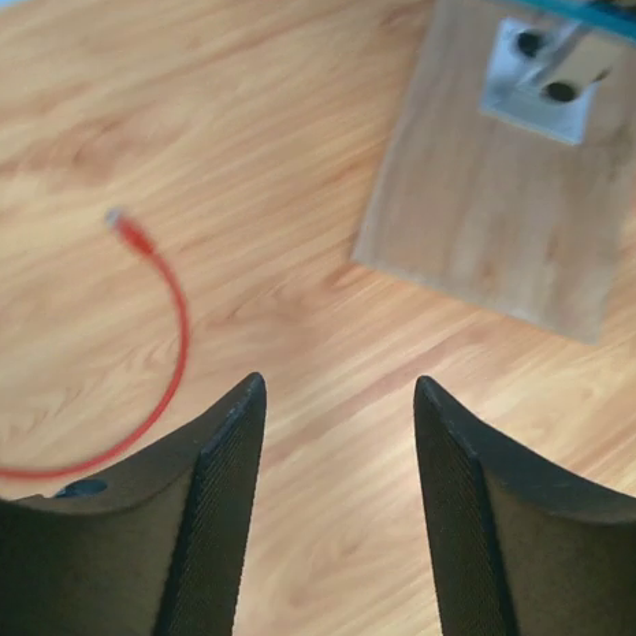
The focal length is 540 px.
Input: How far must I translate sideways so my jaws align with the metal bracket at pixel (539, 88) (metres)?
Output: 0.165m right
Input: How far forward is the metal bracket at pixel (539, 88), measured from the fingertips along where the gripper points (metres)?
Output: around 0.357m
